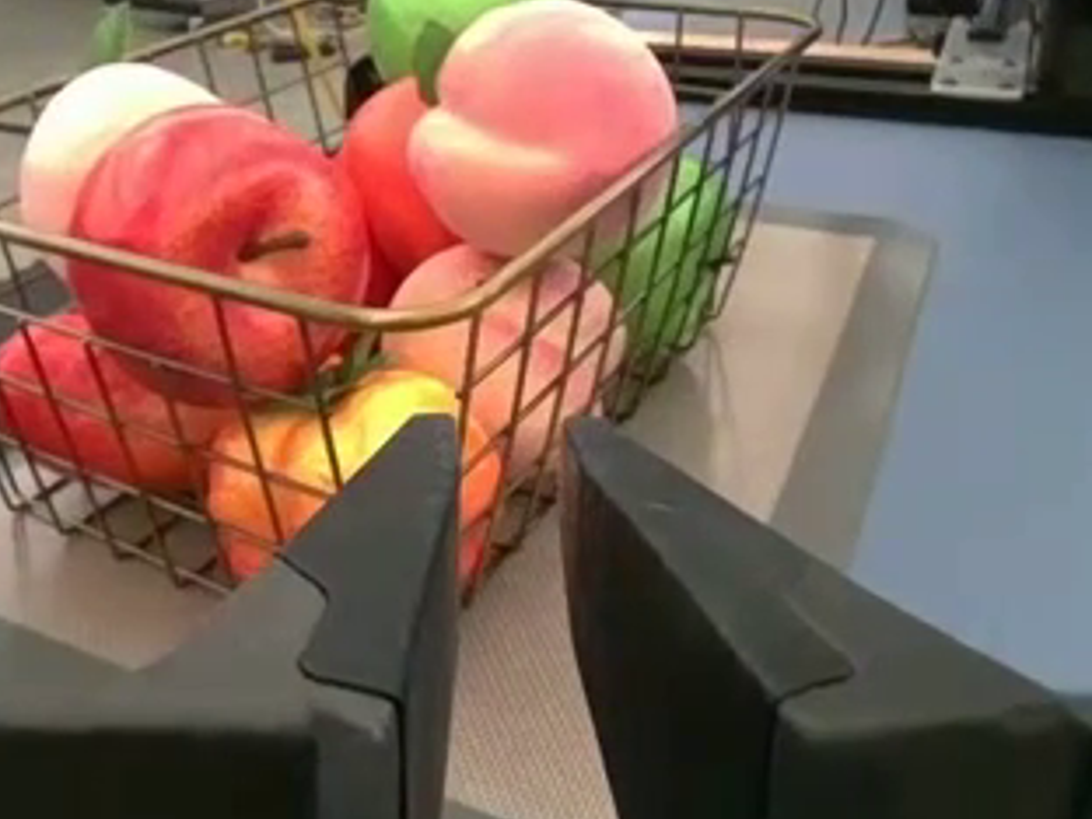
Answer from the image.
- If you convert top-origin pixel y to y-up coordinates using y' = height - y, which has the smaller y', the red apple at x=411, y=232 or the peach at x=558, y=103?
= the red apple
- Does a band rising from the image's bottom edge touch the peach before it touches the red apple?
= no
